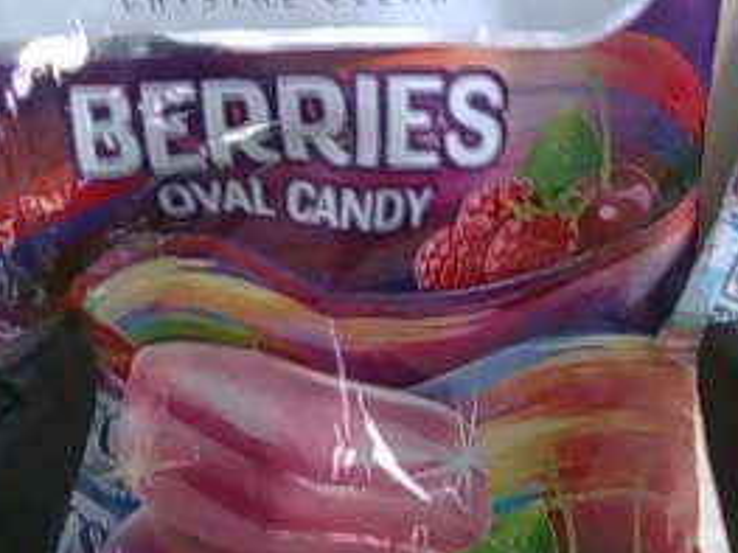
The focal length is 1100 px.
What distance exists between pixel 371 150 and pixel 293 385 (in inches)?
1.24

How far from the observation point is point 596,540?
154 mm

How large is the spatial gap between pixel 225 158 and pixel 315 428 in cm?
3.6

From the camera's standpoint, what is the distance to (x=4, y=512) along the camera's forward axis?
120mm

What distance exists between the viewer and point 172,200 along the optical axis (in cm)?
13.8

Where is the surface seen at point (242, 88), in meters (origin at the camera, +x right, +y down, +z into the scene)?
(-0.015, -0.023, 0.134)

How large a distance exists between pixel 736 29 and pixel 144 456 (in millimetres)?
105

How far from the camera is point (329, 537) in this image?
14.7 cm

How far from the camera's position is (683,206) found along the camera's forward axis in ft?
0.487

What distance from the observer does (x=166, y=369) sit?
0.141 m

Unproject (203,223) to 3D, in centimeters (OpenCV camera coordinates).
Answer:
(-2.1, -0.7, 13.9)

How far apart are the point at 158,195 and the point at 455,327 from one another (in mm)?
42

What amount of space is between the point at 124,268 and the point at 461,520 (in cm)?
5.6

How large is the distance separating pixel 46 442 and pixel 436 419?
4.9cm

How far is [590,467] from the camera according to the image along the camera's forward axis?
152 mm

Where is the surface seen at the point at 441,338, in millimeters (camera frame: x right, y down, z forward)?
(10, 8, 145)

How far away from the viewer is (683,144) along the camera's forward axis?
5.75 inches

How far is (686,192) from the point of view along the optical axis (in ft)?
0.484
